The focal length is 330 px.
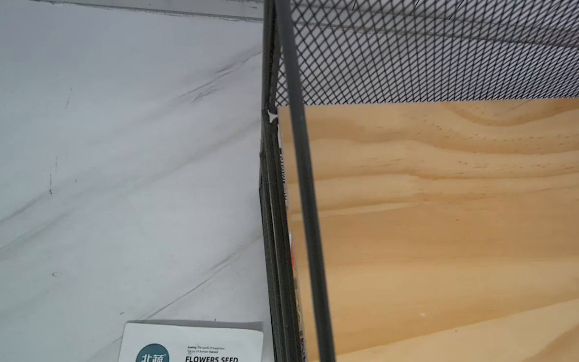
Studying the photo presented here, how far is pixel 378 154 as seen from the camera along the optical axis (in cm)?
16.5

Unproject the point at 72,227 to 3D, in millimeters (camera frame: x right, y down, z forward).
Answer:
(-179, 37, 294)

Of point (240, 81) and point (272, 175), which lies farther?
point (240, 81)

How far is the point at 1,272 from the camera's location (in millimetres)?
280

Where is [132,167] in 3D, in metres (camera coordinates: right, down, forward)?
(-0.139, -0.010, 0.312)

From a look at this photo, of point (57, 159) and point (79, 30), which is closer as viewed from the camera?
point (57, 159)

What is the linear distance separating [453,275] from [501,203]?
4.6 cm

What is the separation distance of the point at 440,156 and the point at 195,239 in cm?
22.2

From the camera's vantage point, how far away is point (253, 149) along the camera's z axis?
0.332 m

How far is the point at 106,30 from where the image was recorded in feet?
1.114

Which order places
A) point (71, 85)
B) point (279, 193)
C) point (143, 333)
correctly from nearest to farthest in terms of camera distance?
point (279, 193)
point (143, 333)
point (71, 85)

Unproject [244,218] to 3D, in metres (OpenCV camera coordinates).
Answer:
(-0.041, 0.034, 0.316)

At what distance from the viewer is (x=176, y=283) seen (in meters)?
0.295

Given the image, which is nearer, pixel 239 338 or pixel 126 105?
pixel 239 338

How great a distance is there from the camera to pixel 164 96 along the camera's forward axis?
13.07 inches

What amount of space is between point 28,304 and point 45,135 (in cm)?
13.2

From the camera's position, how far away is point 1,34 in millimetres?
325

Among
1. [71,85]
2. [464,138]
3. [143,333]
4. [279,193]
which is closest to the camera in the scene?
[279,193]

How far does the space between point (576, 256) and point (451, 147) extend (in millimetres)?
88

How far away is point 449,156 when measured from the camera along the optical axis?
16.9 centimetres

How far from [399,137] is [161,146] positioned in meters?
0.231

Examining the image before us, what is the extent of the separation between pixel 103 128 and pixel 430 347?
1.016 ft

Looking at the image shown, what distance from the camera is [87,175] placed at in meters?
0.306
